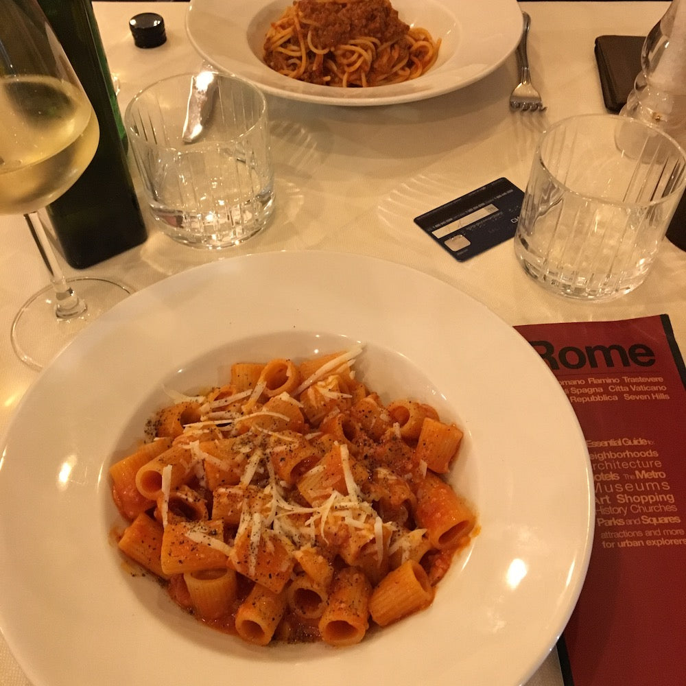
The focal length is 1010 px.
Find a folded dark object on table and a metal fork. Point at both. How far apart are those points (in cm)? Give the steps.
Folded dark object on table: at (618, 67), depth ≈ 92.0 cm
Metal fork: at (525, 85), depth ≈ 90.6 cm
Difference across the image ≈ 9.0 cm
Depth difference = 92.0 - 90.6 = 1.4 cm
Straight-line distance = √(difference across the image² + depth difference²) = √(9.0² + 1.4²) = 9.1 cm
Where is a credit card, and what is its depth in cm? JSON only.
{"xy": [475, 219], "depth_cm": 79.9}
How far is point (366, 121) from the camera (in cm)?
89.6
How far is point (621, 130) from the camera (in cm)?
76.9
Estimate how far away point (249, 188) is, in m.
0.79
